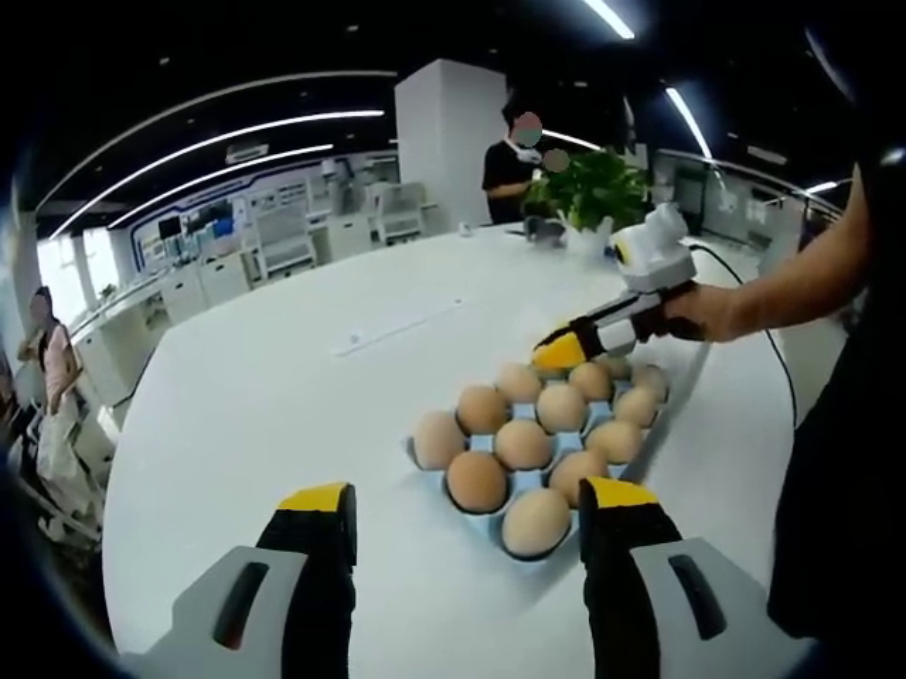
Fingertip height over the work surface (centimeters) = 11.0
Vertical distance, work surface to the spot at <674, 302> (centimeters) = 12.3
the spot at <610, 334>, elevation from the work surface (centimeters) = 9.2
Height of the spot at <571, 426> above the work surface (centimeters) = 4.1
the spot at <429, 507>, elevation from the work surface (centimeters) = 0.0
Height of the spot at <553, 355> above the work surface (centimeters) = 6.5
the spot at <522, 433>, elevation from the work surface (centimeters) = 5.4
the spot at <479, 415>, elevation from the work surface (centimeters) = 4.6
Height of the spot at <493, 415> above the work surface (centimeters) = 4.3
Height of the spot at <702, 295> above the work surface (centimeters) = 13.4
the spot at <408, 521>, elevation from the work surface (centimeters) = 0.0
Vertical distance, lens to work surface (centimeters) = 21.7
